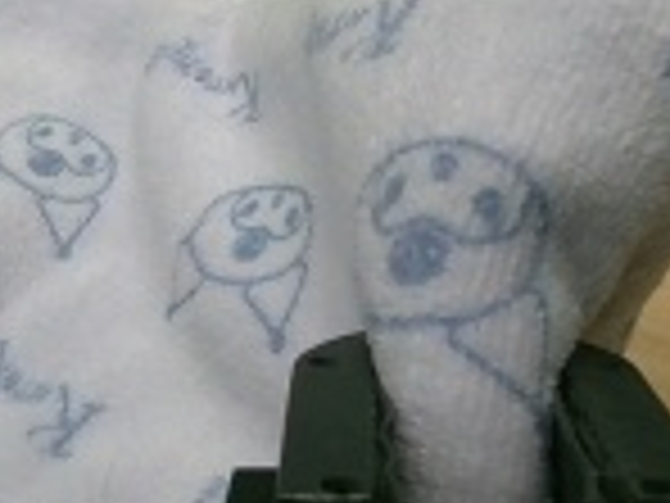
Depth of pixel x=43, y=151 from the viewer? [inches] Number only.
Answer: 6.5
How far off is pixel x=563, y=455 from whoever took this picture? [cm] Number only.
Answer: 8.7
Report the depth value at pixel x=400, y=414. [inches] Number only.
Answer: 3.6
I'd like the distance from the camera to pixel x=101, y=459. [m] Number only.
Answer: 0.112
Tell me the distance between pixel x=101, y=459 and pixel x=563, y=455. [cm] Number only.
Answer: 5.4
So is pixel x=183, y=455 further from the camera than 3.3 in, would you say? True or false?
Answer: true
